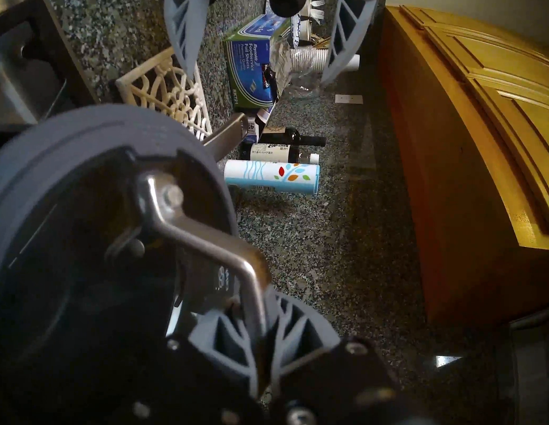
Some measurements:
Find the depth of point (x=453, y=349).
A. 43 cm
B. 66 cm
A
How much deeper does point (x=486, y=39) sit in the image than point (x=191, y=387)?
A. 32 cm
B. 66 cm
B
Range to point (x=481, y=284)?
A. 34 cm
B. 21 cm
A
